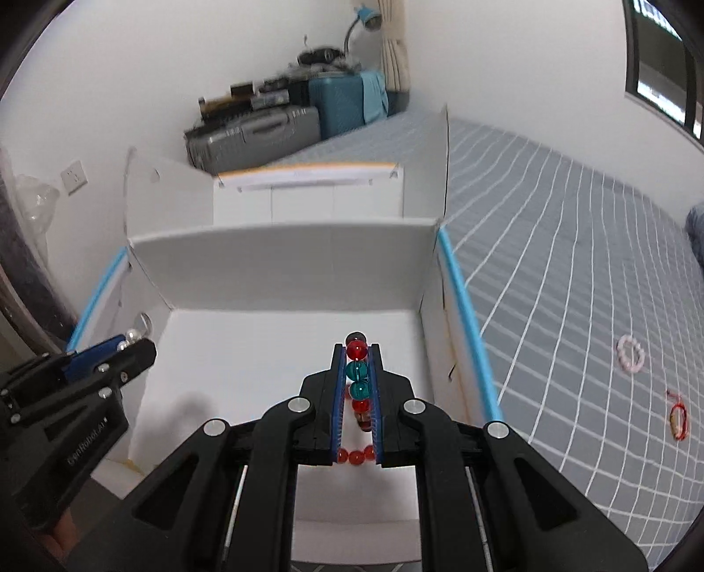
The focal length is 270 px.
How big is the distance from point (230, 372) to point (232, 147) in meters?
0.69

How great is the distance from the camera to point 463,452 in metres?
0.06

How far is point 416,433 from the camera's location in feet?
0.23

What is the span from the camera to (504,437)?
0.201 ft

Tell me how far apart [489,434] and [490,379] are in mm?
76

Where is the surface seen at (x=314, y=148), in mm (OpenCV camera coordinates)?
(-147, -452, 794)

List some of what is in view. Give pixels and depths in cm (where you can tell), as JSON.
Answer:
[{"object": "grey checked bed", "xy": [572, 247], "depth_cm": 43.3}, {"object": "box", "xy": [286, 251], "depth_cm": 24.3}, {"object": "pink bead ring", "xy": [632, 354]}, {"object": "red string bracelet", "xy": [678, 416]}, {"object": "multicolored bead bracelet", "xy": [357, 379]}]

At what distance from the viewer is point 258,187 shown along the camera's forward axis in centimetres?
42.9

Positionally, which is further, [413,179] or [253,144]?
[253,144]

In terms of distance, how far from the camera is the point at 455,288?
0.18 meters

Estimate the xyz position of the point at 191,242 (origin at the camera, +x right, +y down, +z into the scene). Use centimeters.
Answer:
(-16.7, -4.4, 23.0)

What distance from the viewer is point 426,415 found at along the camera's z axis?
74mm

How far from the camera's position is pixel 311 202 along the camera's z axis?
17.15 inches

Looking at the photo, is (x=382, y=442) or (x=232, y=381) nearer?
(x=382, y=442)

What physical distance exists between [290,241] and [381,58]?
1.14 m

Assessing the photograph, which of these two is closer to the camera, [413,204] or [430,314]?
[430,314]

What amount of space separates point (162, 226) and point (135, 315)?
0.413 ft

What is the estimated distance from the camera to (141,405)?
214 millimetres
